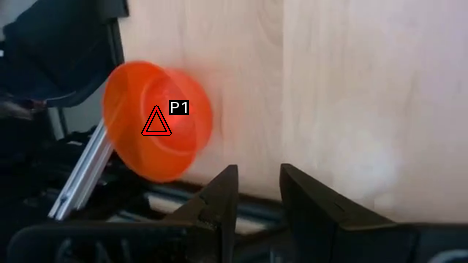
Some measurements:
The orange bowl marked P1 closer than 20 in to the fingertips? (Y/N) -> Y.
